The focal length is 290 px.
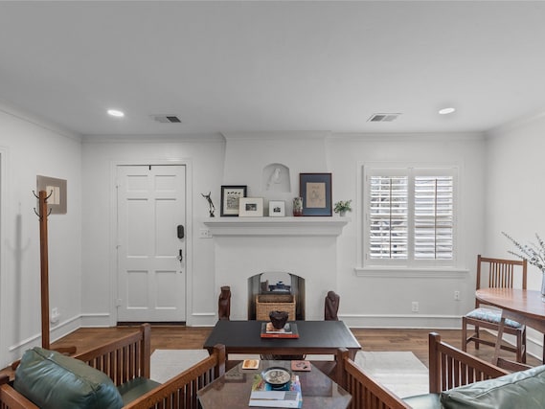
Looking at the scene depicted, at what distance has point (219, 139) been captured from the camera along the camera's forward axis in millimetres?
3822

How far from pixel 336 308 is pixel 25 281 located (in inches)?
128

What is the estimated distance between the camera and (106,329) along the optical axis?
147 inches

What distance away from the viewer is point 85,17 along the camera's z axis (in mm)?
1475

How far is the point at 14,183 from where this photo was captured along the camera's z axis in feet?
9.31

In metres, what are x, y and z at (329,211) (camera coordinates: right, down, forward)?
(0.71, 0.08, 3.61)

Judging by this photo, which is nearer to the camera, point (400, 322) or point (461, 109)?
point (461, 109)

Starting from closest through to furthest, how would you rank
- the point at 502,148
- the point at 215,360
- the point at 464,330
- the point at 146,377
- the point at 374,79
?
the point at 215,360 → the point at 146,377 → the point at 374,79 → the point at 464,330 → the point at 502,148

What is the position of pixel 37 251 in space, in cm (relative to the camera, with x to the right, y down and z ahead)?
(-248, 49, 308)

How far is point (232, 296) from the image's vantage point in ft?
11.7

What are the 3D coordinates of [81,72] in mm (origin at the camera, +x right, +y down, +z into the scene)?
(-1360, -943, 2079)

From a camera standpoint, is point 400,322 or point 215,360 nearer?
point 215,360

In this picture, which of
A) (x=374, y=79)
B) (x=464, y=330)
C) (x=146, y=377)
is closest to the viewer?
(x=146, y=377)

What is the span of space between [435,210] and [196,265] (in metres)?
3.15

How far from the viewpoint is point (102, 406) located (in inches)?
44.2

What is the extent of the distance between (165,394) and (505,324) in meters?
2.88

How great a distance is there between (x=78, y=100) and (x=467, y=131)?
431 cm

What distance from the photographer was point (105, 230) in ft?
12.6

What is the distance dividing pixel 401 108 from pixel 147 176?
3.13 m

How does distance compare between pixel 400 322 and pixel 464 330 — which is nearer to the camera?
pixel 464 330

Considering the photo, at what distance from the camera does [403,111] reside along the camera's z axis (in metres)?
2.90

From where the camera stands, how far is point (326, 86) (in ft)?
7.62

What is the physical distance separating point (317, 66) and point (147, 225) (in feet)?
9.70
